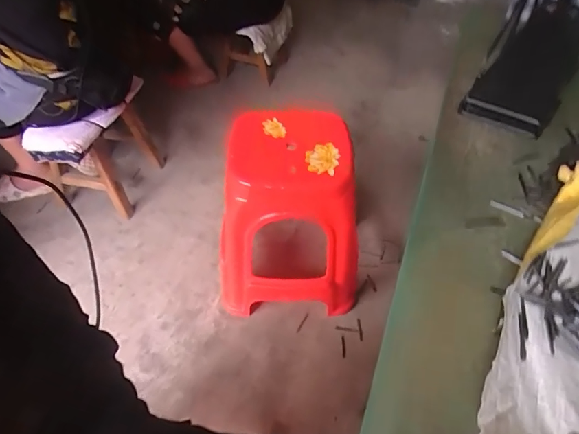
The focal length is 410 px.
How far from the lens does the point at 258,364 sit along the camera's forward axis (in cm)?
115.6

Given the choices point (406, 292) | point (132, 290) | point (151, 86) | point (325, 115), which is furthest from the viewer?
point (151, 86)

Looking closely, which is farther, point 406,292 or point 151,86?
point 151,86

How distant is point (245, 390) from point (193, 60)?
1.611 metres

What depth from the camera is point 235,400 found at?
1.147 metres

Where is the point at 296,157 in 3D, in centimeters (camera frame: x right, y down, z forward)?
(1.7, -14.6, 101.3)

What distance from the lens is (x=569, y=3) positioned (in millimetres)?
1146

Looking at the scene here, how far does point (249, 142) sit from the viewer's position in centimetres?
104.0

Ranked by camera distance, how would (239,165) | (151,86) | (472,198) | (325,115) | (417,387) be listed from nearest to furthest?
(417,387) → (472,198) → (239,165) → (325,115) → (151,86)

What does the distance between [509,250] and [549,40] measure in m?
0.880

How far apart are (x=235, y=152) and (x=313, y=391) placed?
68.3 cm

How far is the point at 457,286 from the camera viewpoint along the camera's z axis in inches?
22.45

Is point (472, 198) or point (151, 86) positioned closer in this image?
point (472, 198)

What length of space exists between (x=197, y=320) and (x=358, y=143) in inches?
34.20

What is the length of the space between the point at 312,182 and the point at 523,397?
0.591m

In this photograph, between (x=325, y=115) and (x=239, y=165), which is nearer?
(x=239, y=165)

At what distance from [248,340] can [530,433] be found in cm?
82.8

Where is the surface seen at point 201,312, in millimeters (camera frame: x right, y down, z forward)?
(-263, 286, 1232)

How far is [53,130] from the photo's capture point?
1.169 metres

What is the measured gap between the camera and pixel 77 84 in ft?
3.666

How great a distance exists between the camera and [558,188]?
0.700 metres

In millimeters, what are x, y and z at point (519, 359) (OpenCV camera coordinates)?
(281, 174, 504)

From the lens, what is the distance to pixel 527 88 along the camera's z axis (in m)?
1.144
